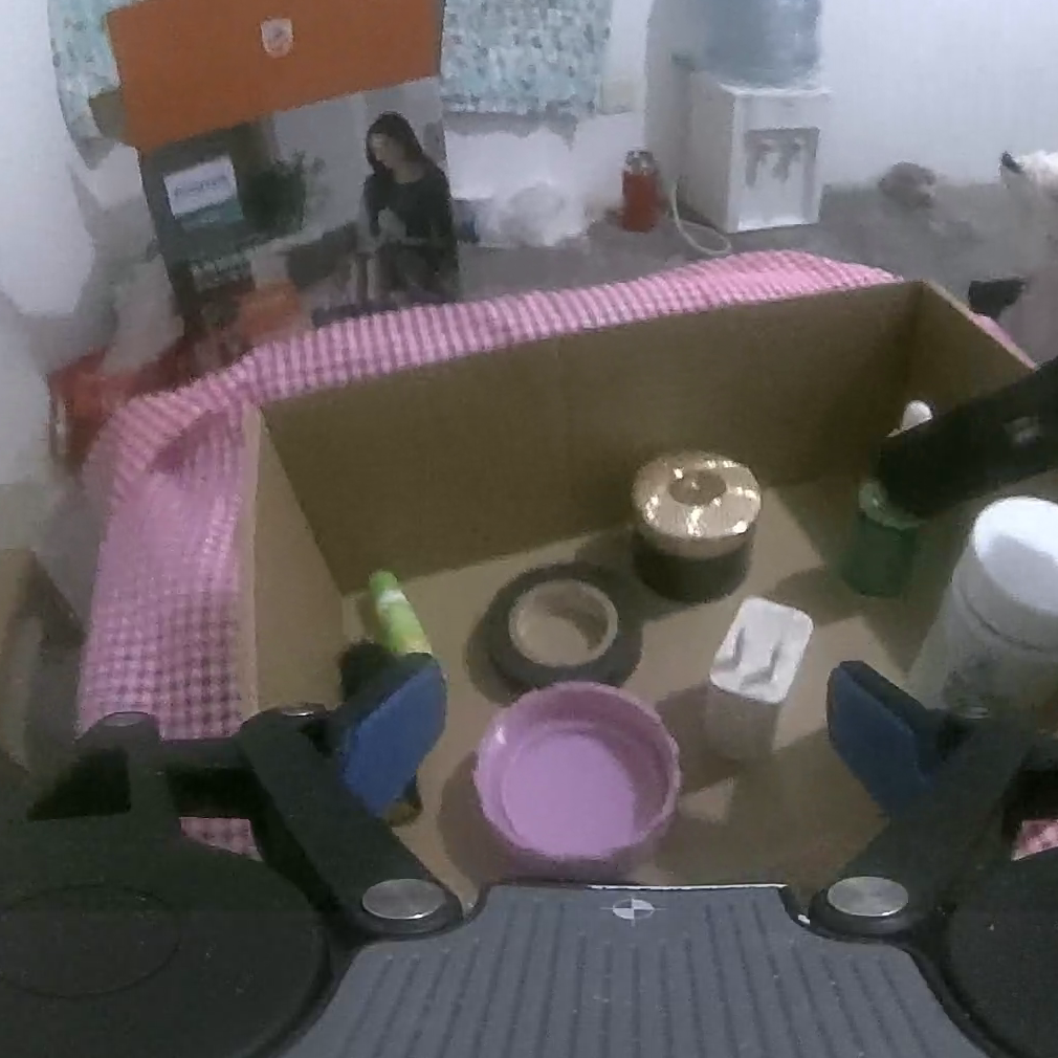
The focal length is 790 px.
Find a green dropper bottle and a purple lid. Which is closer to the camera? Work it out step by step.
Green dropper bottle: at (881, 536), depth: about 32.0 cm
Purple lid: at (577, 777), depth: about 27.7 cm
Compare the depths: 27.7 < 32.0
Closer: purple lid
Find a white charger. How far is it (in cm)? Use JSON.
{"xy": [757, 667], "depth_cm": 25.8}
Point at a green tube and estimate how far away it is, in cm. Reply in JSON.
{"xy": [394, 615], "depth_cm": 32.2}
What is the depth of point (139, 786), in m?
0.073
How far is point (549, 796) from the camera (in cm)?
27.0
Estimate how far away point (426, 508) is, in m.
0.334
